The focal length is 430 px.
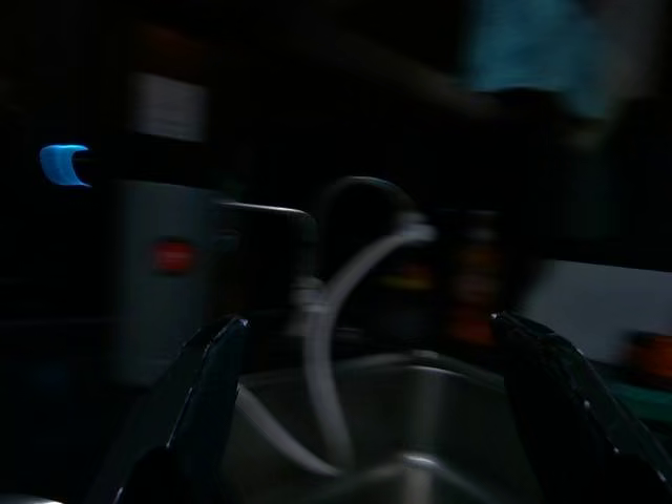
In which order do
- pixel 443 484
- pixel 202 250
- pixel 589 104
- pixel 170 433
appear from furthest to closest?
pixel 589 104, pixel 443 484, pixel 202 250, pixel 170 433

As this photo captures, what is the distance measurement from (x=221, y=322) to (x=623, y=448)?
7.8 centimetres

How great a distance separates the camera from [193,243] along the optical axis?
1.644ft

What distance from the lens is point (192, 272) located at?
50.5 centimetres

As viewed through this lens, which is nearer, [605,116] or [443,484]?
[443,484]

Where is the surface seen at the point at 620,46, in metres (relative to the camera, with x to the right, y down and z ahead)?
(0.539, -0.387, 0.825)

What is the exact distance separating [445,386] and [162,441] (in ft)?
2.267

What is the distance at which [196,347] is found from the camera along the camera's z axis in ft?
0.281

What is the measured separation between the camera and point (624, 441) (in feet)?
0.213

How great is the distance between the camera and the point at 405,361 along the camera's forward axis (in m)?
0.677

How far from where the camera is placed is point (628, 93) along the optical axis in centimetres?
83.9

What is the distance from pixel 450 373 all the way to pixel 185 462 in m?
0.664

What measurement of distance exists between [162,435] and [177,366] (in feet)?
0.050

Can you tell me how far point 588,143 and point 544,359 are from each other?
3.044ft

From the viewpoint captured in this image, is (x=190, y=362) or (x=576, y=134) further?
(x=576, y=134)

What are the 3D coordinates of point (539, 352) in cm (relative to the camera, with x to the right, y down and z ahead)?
(4.0, 2.1, 8.5)

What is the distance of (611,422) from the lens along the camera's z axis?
0.068 meters

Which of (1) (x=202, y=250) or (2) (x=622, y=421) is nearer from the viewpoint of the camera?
(2) (x=622, y=421)

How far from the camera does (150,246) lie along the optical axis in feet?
1.562

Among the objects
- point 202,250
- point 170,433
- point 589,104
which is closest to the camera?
point 170,433

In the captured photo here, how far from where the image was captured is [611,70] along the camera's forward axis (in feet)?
2.701

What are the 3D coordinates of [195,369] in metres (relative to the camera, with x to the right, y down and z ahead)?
(-0.027, 0.023, 0.079)
